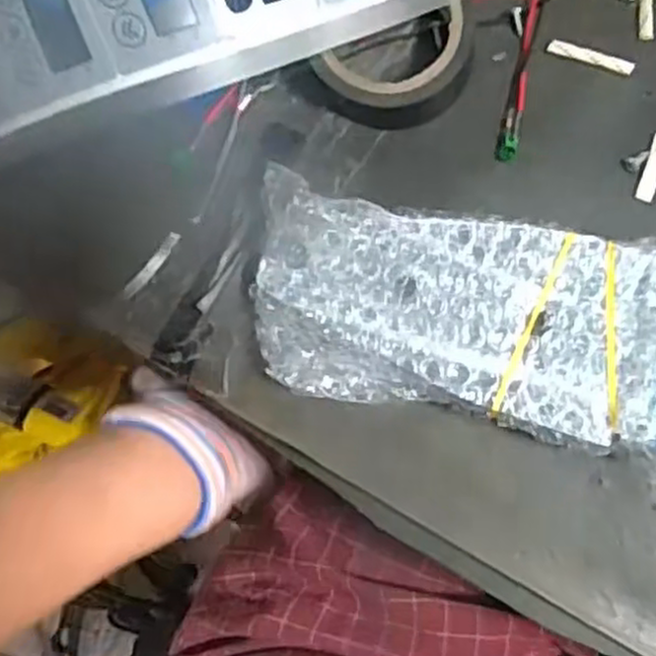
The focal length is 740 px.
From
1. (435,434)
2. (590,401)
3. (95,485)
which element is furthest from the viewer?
(95,485)

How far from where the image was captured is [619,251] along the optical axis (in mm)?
236

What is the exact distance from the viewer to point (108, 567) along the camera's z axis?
11.70 inches

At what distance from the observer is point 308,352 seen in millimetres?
255

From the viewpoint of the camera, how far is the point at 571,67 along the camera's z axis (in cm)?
27.2

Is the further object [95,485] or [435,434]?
[95,485]

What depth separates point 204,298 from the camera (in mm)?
277

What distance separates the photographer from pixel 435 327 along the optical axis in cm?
24.0

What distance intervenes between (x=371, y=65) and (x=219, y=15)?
67mm

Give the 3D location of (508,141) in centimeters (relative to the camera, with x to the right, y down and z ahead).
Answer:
(6.6, -6.6, 26.9)

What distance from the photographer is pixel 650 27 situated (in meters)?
0.270

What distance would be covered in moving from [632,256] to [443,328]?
0.218ft

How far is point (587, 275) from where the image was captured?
0.236 meters

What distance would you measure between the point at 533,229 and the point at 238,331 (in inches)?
4.30

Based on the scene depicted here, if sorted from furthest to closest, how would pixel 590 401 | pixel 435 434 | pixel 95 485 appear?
pixel 95 485
pixel 435 434
pixel 590 401

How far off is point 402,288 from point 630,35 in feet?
0.431

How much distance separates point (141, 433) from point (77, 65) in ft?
0.481

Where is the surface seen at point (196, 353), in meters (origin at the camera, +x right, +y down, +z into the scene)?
(-0.045, 0.011, 0.275)

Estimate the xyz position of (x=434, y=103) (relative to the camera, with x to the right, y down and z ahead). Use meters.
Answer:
(0.041, -0.081, 0.279)

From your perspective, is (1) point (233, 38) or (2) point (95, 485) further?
(2) point (95, 485)

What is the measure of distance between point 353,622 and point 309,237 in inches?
7.73

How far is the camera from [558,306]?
0.236 m
